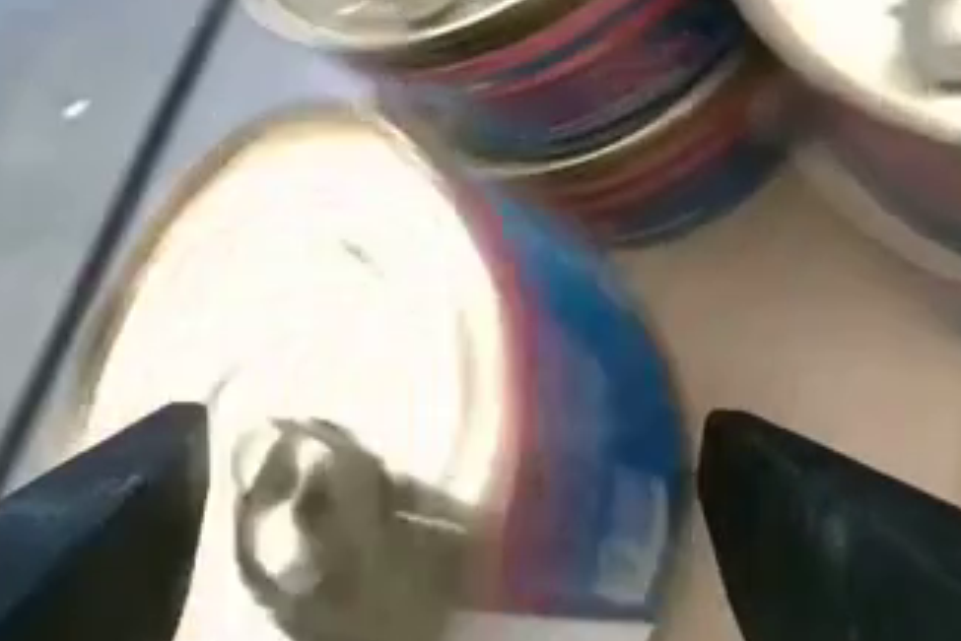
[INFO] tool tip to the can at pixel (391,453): 0.3 in
